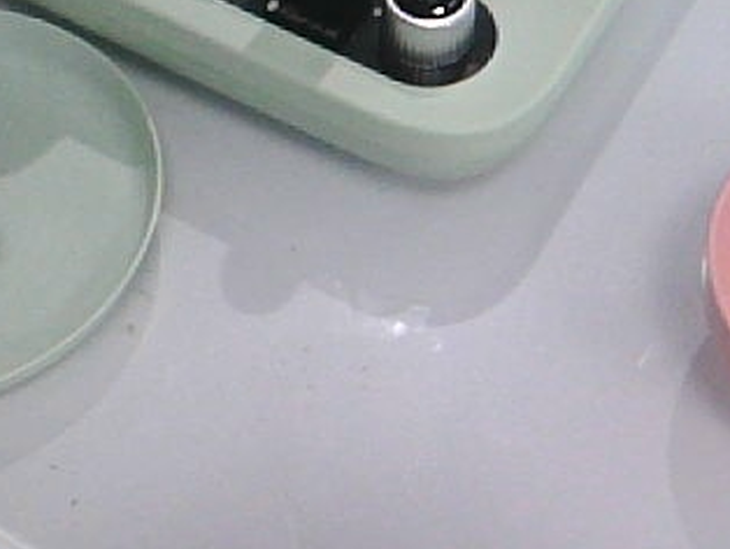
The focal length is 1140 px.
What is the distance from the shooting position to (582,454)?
40.0 centimetres

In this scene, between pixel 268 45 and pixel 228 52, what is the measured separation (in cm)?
1.5

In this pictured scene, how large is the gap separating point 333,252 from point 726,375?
0.504ft

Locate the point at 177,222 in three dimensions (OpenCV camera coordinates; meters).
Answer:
(-0.073, -0.020, 0.449)

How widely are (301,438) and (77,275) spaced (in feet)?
0.345

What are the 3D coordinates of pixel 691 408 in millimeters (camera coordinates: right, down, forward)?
(118, 48, 410)

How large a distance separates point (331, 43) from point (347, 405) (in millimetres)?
130

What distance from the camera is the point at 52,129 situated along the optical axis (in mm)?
464

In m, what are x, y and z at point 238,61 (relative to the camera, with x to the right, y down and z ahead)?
(-0.046, -0.076, 0.419)

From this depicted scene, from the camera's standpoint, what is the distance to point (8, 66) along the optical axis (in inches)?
18.85

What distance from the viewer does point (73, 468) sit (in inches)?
15.52

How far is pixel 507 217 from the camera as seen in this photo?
452 mm

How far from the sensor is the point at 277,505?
0.388 metres

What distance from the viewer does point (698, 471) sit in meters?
0.397

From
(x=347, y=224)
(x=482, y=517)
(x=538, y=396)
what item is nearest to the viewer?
(x=482, y=517)

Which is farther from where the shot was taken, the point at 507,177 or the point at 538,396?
the point at 507,177

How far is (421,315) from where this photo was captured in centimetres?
42.9

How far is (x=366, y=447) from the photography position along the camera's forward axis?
0.400 metres

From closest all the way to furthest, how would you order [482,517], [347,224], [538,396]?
[482,517], [538,396], [347,224]

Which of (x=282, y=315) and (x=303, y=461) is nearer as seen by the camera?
(x=303, y=461)

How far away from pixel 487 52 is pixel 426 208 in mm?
69

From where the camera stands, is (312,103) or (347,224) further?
(347,224)

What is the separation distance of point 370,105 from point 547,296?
10.0cm
